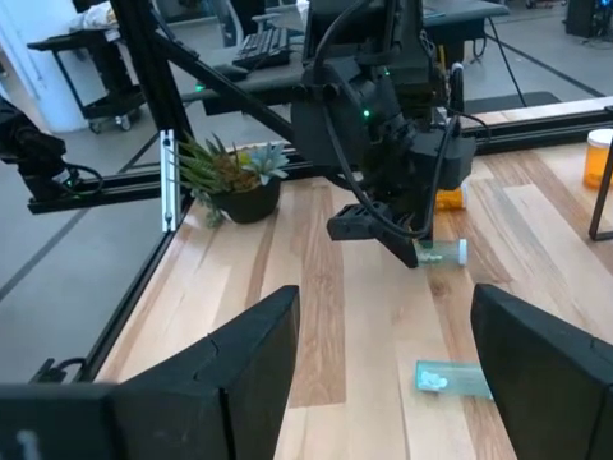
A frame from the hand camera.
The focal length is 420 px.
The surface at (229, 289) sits 0.471 meters from the camera.
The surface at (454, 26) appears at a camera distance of 0.907 meters.
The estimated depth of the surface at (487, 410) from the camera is 0.292 meters.
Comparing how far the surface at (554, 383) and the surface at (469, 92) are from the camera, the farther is the surface at (469, 92).
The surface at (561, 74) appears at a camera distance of 3.242 meters.
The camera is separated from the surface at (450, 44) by 0.930 meters.
